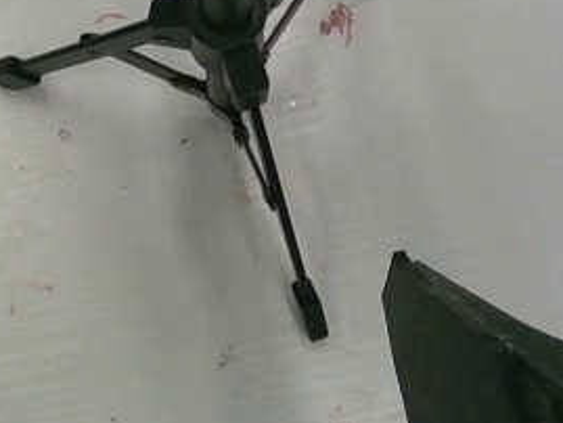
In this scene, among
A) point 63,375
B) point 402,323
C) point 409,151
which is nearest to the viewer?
point 402,323

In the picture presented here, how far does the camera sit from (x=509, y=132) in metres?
0.327

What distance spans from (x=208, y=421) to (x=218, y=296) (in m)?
0.046

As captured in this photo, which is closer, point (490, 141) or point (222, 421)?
point (222, 421)

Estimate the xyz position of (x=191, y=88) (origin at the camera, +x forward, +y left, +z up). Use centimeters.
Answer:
(29.9, 3.3, 4.5)

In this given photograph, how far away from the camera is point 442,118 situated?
32.7 centimetres

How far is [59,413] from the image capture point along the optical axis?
0.987 ft

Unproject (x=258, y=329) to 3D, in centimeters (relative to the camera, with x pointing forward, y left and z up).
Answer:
(31.0, 0.9, -4.4)

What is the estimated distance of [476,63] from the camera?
0.331 meters

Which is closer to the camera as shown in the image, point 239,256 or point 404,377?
point 404,377

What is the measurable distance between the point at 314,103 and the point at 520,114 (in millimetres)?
79

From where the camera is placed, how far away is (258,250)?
0.315 m

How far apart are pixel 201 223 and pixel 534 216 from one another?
0.412ft

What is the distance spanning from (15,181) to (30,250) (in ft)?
0.092

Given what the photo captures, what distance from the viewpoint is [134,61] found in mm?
282

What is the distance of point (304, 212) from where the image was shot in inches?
12.52

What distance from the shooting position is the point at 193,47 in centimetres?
23.2

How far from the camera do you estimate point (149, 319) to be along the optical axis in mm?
308

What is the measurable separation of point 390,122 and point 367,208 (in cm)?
3.5

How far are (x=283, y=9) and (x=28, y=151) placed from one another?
11.7 centimetres

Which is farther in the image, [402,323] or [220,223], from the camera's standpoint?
[220,223]

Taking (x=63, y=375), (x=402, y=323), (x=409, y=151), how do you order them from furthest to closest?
(x=409, y=151) → (x=63, y=375) → (x=402, y=323)

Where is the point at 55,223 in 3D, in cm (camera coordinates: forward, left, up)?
(31.2, 8.8, -0.5)
